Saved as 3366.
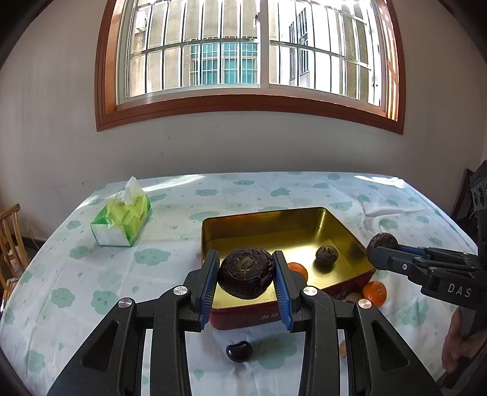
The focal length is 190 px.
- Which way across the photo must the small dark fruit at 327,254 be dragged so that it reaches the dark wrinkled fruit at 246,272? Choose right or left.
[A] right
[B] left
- B
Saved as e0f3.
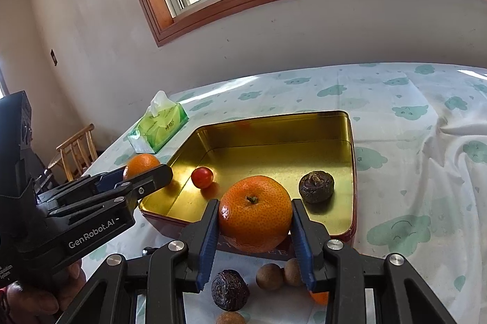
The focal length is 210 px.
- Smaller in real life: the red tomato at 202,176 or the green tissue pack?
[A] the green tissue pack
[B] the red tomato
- B
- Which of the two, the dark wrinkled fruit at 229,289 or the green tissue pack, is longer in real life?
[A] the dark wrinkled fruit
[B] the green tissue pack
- B
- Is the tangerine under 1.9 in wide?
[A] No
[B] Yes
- B
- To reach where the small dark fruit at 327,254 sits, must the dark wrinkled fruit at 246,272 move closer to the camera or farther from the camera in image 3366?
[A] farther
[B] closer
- A
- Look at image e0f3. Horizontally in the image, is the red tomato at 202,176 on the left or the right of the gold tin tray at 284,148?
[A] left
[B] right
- A
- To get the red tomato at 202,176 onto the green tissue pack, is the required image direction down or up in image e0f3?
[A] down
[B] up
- B
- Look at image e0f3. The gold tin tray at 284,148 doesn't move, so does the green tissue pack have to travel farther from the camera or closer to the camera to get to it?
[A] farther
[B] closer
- B
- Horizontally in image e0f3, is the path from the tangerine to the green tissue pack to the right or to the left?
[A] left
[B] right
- A
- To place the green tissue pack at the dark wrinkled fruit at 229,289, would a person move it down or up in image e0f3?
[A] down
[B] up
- A
